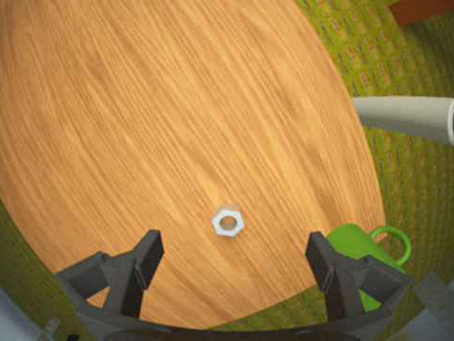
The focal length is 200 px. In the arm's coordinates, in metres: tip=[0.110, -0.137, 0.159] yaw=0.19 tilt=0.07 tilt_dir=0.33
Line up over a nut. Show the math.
Nut: at (230, 226)
Spot straight below the gripper: (227, 173)
Error right in the picture ~ 0.003 m
Error up in the picture ~ -0.063 m
Picture right, in the arm's axes = (cos(yaw), sin(yaw)) = (cos(0.19), sin(0.19)) = (0.982, 0.189)
Picture up, in the arm's axes = (-sin(yaw), cos(yaw)) = (-0.189, 0.982)
Move = error right * picture right + error up * picture up = 0.003 * (0.982, 0.189) + (-0.063) * (-0.189, 0.982) = (0.015, -0.061) m
New position = tip + move = (0.110, -0.137) + (0.015, -0.061) = (0.125, -0.198) m
Length of the move = sqrt(0.015**2 + (-0.061)**2) = 0.063 m
Lined up before moving (within 0.02 m)? 0.063 >= 0.02, so no
